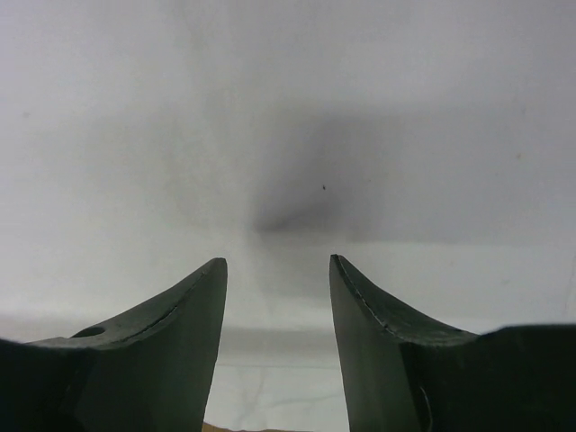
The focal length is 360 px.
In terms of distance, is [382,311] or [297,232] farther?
[297,232]

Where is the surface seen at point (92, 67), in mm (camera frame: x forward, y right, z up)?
(138, -78, 60)

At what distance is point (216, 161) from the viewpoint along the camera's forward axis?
0.503 ft

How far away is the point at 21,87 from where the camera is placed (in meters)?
0.146

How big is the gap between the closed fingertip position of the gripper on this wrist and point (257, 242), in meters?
0.027

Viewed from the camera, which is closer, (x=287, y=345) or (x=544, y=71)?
(x=544, y=71)

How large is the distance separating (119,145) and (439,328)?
0.144 metres

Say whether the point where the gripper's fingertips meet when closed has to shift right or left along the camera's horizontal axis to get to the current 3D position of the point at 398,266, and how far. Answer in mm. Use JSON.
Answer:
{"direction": "right", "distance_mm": 57}

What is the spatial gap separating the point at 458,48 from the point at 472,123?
0.028 meters

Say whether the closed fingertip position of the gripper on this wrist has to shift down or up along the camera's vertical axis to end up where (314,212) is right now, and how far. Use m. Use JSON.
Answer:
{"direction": "up", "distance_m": 0.022}

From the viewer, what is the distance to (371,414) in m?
0.076

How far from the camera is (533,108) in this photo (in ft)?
0.418

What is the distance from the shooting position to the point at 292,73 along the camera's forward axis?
0.131 m

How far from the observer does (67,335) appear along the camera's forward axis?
230mm

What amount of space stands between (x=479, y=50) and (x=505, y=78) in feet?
0.046

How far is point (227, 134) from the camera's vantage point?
0.146 metres

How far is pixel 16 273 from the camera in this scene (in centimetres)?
20.5

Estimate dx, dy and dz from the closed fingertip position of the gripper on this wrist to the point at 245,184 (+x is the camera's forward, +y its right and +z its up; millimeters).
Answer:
(8, -14, 34)

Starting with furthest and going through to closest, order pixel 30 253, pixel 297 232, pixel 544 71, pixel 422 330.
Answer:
pixel 30 253
pixel 297 232
pixel 544 71
pixel 422 330

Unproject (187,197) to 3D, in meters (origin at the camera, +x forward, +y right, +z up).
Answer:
(0.164, -0.047, 0.010)

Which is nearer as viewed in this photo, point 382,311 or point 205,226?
point 382,311

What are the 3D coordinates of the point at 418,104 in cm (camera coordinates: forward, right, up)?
(13.2, 4.8, 4.2)

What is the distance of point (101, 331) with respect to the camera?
0.242ft

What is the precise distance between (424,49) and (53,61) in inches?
5.55

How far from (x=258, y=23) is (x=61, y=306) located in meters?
0.199

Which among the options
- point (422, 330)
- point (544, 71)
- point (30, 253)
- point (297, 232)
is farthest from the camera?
point (30, 253)
